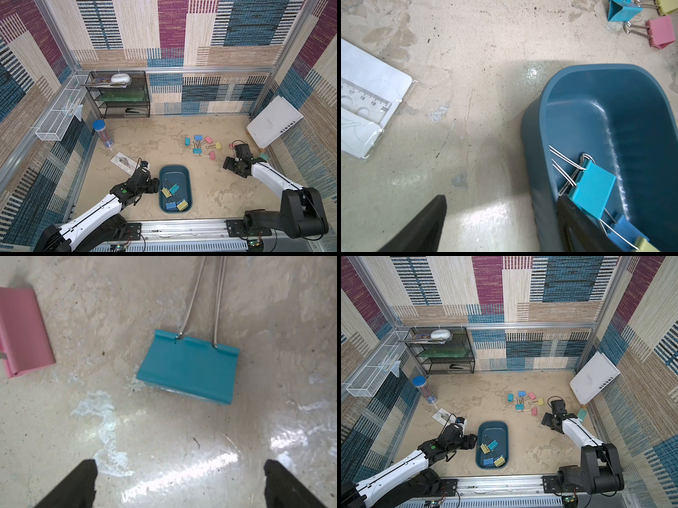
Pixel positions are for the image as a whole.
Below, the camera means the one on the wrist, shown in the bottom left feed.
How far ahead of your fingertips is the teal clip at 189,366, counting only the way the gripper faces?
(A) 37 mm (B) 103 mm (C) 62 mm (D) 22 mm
A

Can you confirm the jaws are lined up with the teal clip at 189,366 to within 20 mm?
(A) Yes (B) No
B

